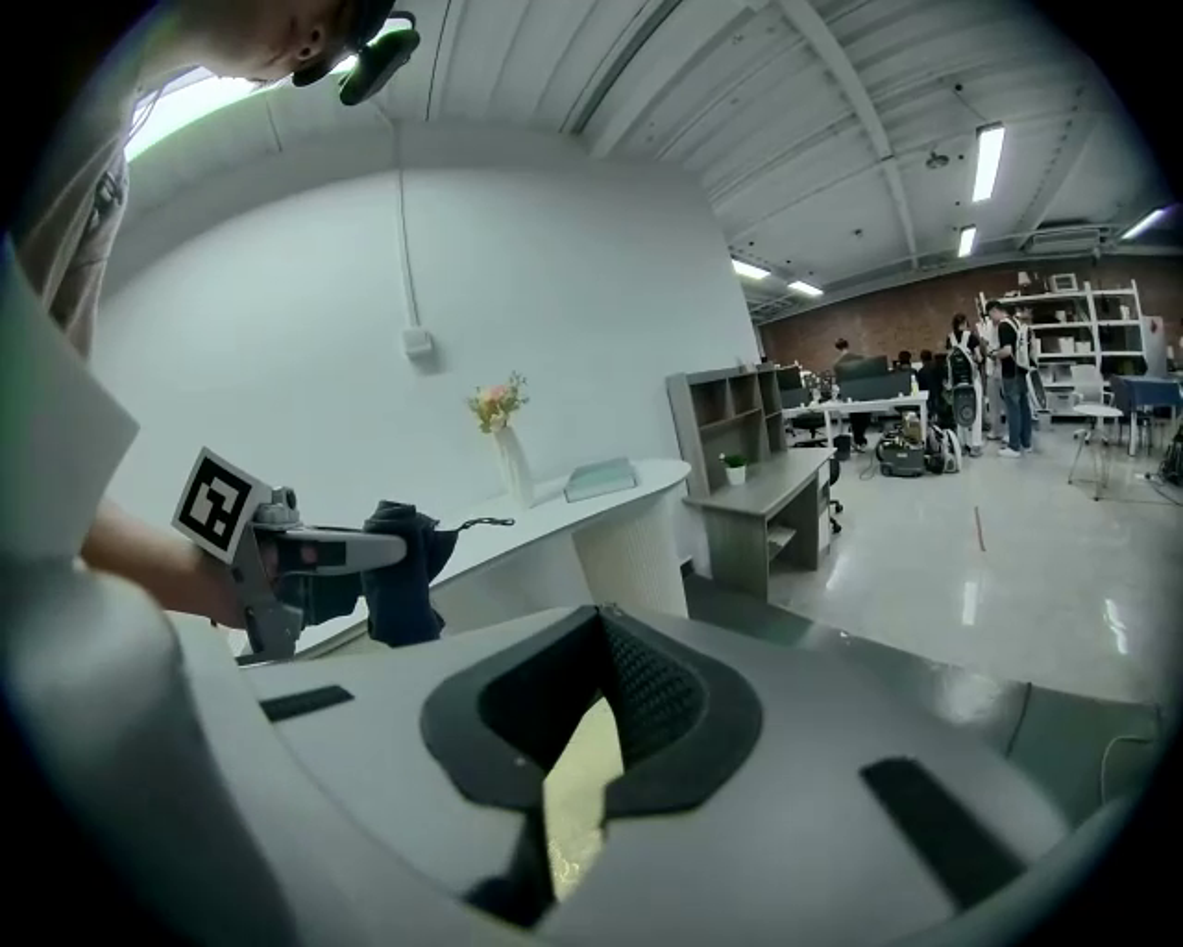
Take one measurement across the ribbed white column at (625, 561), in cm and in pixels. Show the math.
Real size ≈ 24.5 cm
Endpoints: (583, 568), (675, 554)
Size in the image = √((675 - 583)² + (568 - 554)²) = 93 px
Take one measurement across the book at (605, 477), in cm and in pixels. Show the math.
Real size ≈ 16.6 cm
Endpoints: (566, 487), (634, 470)
Size in the image = √((634 - 566)² + (487 - 470)²) = 70 px
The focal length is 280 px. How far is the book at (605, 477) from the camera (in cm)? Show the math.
Distance from the camera = focal length × real size / size in the image = 280 × 16.6 / 70 = 66.4 cm
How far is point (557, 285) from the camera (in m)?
1.008
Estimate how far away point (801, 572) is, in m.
1.503
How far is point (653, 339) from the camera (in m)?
1.248
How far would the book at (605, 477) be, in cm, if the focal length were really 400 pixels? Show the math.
Distance from the camera = focal length × real size / size in the image = 400 × 16.6 / 70 = 94.9 cm
